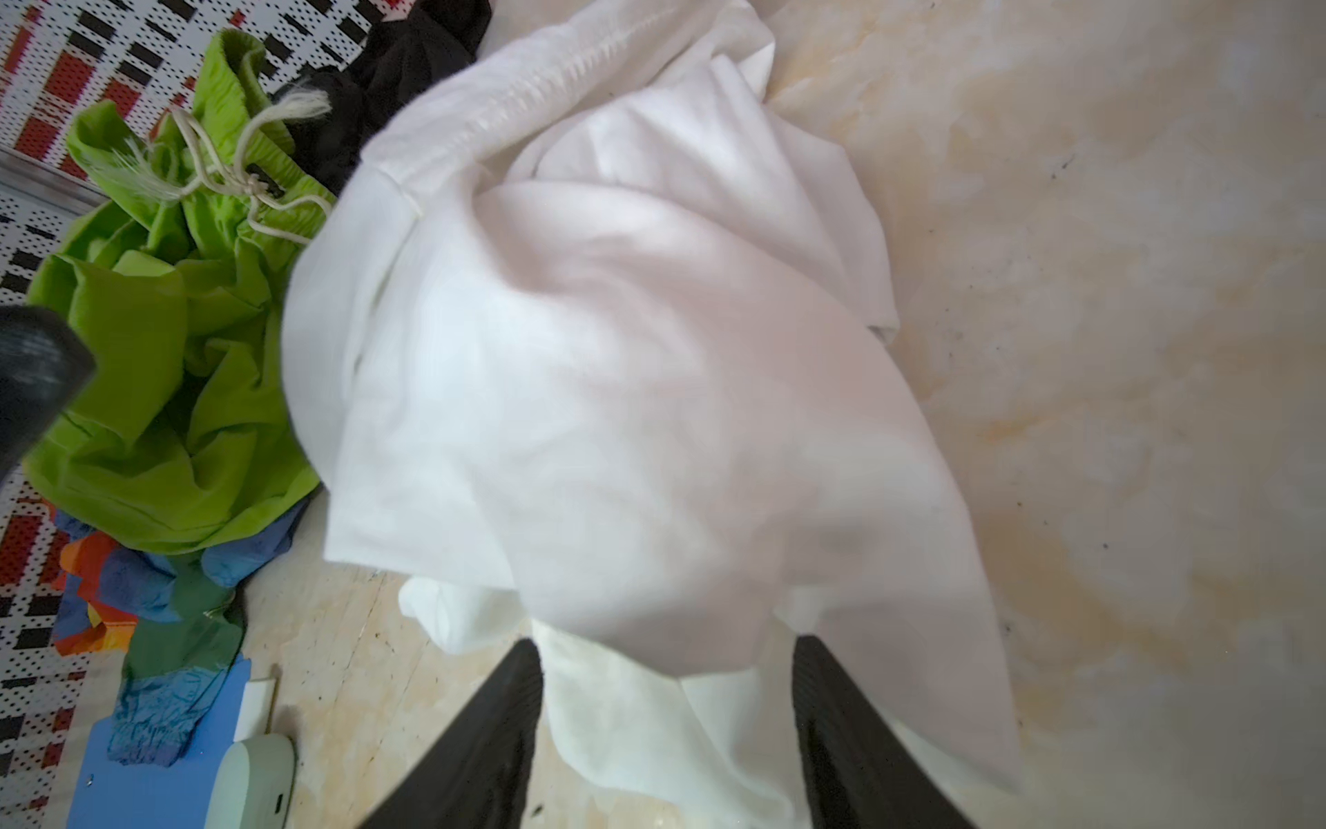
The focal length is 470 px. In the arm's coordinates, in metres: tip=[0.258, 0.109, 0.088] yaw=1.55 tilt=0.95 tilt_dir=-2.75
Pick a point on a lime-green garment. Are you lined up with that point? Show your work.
Lime-green garment: at (168, 459)
Where the gripper would land if lowered vertically: (779, 640)
Error right in the picture ≈ -0.333 m
Error up in the picture ≈ 0.085 m
Picture right, in the arm's axes = (cos(yaw), sin(yaw)) = (cos(1.55), sin(1.55)) = (0.021, 1.000)
Picture up, in the arm's axes = (-sin(yaw), cos(yaw)) = (-1.000, 0.021)
Move = error right * picture right + error up * picture up = -0.333 * (0.021, 1.000) + 0.085 * (-1.000, 0.021) = (-0.092, -0.331) m
New position = tip + move = (0.258, 0.109) + (-0.092, -0.331) = (0.166, -0.222) m
Length of the move = sqrt((-0.092)^2 + (-0.331)^2) = 0.344 m
Lined up (within 0.02 m)? 0.344 >= 0.02, so no
